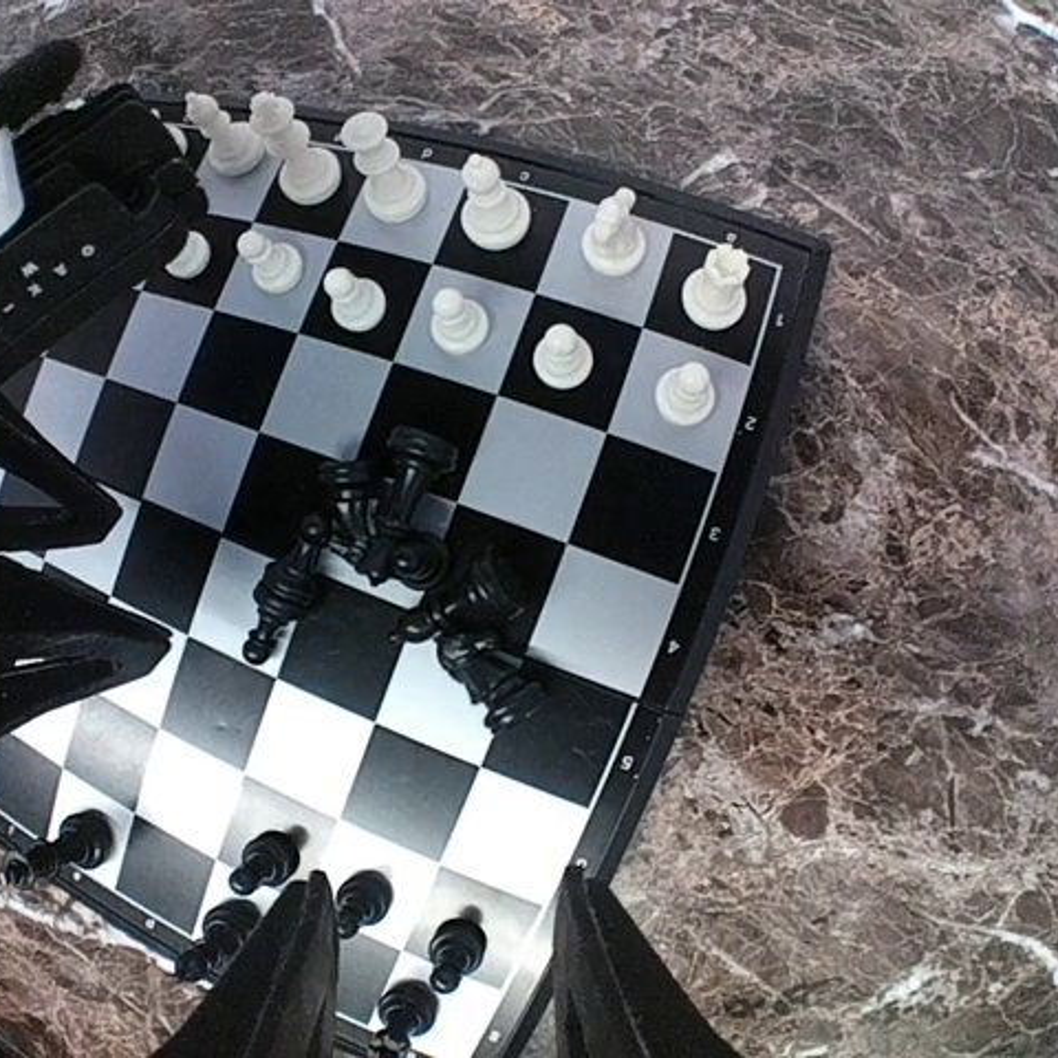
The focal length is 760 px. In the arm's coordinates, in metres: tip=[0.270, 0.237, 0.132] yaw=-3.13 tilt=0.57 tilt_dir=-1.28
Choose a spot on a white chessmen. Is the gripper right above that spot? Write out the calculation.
White chessmen: pixel (494, 210)
Going straight down, the gripper lands at: (513, 760)
Gap right in the picture ≈ -0.001 m
Gap up in the picture ≈ 0.150 m
Picture right, in the arm's axes = (cos(yaw), sin(yaw)) = (cos(-3.13), sin(-3.13)) = (-1.000, -0.012)
Picture up, in the arm's axes = (-sin(yaw), cos(yaw)) = (0.012, -1.000)
Move = gap right × picture right + gap up × picture up = -0.001 × (-1.000, -0.012) + 0.150 × (0.012, -1.000) = (0.003, -0.150) m
Target = tip + move = (0.270, 0.237) + (0.003, -0.150) = (0.273, 0.087) m
Distance to move = √(0.003² + (-0.150)²) = 0.150 m
Lined up (within 0.02 m)? 0.150 ≥ 0.02, so no
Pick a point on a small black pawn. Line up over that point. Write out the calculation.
Small black pawn: pixel (366, 893)
Going straight down, the gripper lands at: (513, 760)
Gap right in the picture ≈ -0.041 m
Gap up in the picture ≈ -0.041 m
Picture right, in the arm's axes = (cos(yaw), sin(yaw)) = (cos(-3.13), sin(-3.13)) = (-1.000, -0.012)
Picture up, in the arm's axes = (-sin(yaw), cos(yaw)) = (0.012, -1.000)
Move = gap right × picture right + gap up × picture up = -0.041 × (-1.000, -0.012) + (-0.041) × (0.012, -1.000) = (0.041, 0.041) m
Target = tip + move = (0.270, 0.237) + (0.041, 0.041) = (0.311, 0.278) m
Distance to move = √(0.041² + 0.041²) = 0.058 m
Lined up already (within 0.02 m)? 0.058 ≥ 0.02, so no
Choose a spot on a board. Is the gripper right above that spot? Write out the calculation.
Board: pixel (206, 395)
Going straight down, the gripper lands at: (513, 760)
Gap right in the picture ≈ -0.093 m
Gap up in the picture ≈ 0.106 m
Picture right, in the arm's axes = (cos(yaw), sin(yaw)) = (cos(-3.13), sin(-3.13)) = (-1.000, -0.012)
Picture up, in the arm's axes = (-sin(yaw), cos(yaw)) = (0.012, -1.000)
Move = gap right × picture right + gap up × picture up = -0.093 × (-1.000, -0.012) + 0.106 × (0.012, -1.000) = (0.094, -0.105) m
Target = tip + move = (0.270, 0.237) + (0.094, -0.105) = (0.364, 0.132) m
Distance to move = √(0.094² + (-0.105)²) = 0.141 m
Lined up (within 0.02 m)? 0.141 ≥ 0.02, so no
